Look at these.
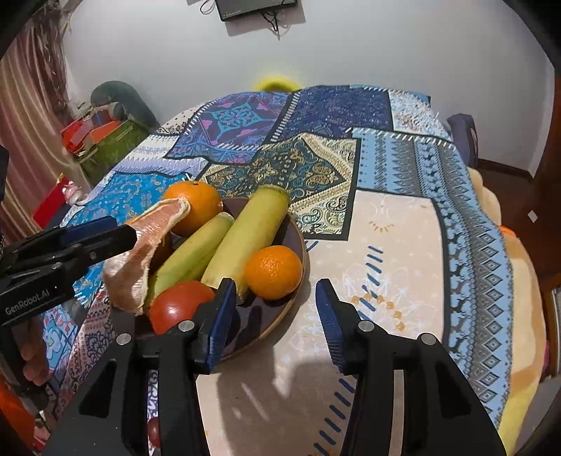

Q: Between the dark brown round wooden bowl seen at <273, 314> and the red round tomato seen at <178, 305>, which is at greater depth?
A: the dark brown round wooden bowl
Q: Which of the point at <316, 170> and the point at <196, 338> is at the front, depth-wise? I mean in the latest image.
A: the point at <196, 338>
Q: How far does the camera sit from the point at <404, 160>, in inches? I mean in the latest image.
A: about 9.7 inches
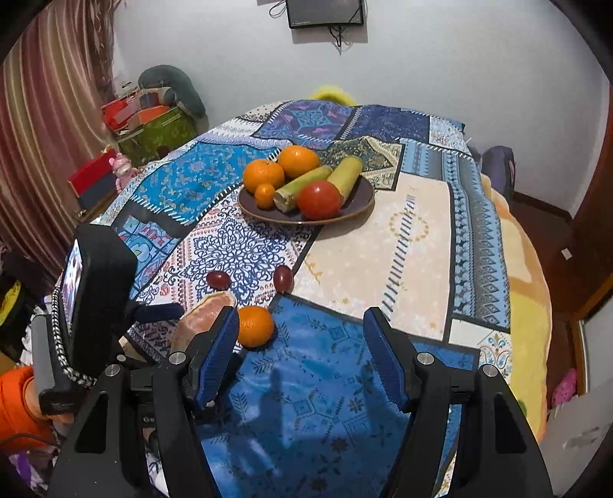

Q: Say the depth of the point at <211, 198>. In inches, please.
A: about 14.6 inches
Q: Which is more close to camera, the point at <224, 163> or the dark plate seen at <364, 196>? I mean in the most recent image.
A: the dark plate seen at <364, 196>
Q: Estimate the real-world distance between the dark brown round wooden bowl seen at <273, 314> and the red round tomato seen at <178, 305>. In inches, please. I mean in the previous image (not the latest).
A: about 2.4 inches
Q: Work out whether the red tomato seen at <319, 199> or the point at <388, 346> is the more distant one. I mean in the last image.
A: the red tomato seen at <319, 199>
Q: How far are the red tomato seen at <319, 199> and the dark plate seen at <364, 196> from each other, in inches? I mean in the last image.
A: about 3.7 inches
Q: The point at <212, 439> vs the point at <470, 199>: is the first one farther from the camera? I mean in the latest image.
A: no
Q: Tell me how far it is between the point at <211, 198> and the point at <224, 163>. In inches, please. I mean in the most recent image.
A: about 4.3 inches
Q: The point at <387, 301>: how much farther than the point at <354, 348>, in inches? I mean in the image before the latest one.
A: about 2.8 inches
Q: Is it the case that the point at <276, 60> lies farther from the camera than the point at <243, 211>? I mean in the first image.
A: yes
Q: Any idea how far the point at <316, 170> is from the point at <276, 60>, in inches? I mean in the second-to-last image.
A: about 41.0 inches
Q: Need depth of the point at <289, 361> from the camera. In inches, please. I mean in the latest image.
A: about 7.4 inches
